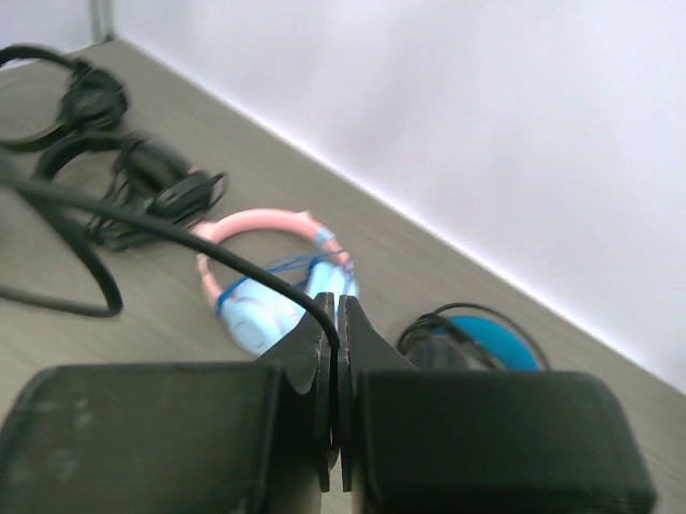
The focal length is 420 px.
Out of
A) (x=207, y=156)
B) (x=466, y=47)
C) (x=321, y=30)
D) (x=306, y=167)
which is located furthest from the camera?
(x=306, y=167)

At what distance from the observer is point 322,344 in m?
0.098

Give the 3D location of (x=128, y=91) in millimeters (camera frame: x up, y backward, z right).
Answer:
(262, -659, -343)

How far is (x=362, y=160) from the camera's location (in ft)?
2.199

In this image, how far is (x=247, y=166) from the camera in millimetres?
635

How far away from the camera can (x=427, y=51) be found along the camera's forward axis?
1.752 feet

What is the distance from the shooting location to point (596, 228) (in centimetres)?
56.1

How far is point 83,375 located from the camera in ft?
0.113

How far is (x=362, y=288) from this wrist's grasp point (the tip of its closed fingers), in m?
0.411

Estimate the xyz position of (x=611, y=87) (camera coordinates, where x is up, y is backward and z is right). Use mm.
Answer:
(190, -465, 299)

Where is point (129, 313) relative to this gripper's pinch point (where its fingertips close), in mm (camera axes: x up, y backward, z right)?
(-42, -290, -224)

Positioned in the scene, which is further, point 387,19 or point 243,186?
point 243,186

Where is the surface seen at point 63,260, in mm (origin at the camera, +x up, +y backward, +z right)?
(-5, -452, -305)

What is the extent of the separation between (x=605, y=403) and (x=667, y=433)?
2.350 feet

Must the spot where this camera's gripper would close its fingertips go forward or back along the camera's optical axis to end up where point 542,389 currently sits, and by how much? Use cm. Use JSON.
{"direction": "back", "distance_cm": 11.5}

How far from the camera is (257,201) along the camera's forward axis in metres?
0.598

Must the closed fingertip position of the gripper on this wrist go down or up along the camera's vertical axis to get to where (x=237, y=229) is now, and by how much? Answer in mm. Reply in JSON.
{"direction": "up", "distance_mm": 52}

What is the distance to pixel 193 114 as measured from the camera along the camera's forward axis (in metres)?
0.673

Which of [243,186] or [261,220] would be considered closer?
[261,220]

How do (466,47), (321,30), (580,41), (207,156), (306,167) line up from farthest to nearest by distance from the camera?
1. (306,167)
2. (207,156)
3. (321,30)
4. (466,47)
5. (580,41)

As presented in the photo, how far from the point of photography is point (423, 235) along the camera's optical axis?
66.5 centimetres

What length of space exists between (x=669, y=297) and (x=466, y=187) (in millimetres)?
311

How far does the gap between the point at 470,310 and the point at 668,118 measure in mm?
320

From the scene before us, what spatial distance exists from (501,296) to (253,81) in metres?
0.519

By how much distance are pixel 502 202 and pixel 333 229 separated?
0.245 metres

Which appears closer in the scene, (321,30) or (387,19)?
(387,19)

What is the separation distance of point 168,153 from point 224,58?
0.863 feet
